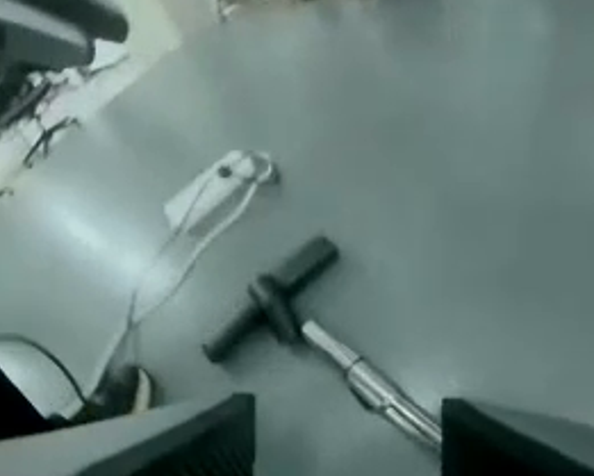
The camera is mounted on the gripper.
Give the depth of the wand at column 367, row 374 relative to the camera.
Close to 42.5 centimetres.
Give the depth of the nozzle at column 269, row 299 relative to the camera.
Close to 51.0 centimetres.
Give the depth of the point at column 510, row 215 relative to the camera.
Close to 50.4 centimetres.
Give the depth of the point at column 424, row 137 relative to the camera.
Close to 68.7 centimetres.
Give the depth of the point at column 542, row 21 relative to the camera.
Close to 83.2 centimetres.
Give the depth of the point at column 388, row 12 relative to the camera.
Close to 123.9 centimetres.
